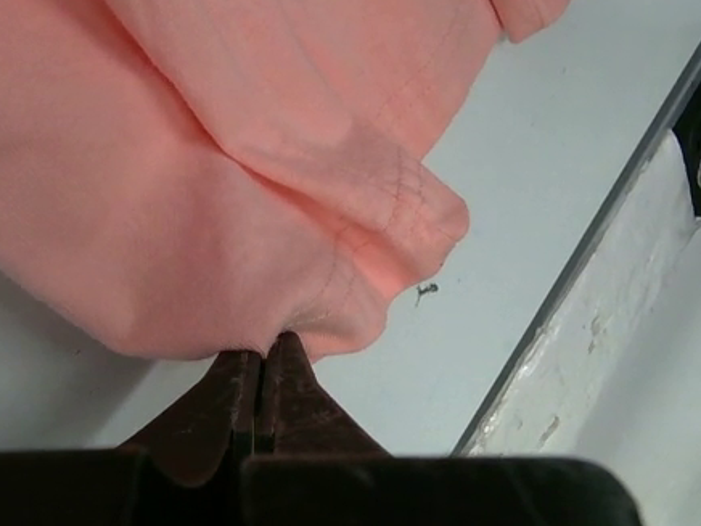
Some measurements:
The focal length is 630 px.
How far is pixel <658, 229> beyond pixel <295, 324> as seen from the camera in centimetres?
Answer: The gap is 22cm.
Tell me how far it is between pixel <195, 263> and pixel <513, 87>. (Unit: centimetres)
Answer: Close to 16cm.
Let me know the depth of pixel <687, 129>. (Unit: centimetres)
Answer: 36cm or so.
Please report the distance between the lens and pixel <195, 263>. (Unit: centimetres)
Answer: About 14cm from the camera.
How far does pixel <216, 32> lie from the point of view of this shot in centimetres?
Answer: It's 14cm away.
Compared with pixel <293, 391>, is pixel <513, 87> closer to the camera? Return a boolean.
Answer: false
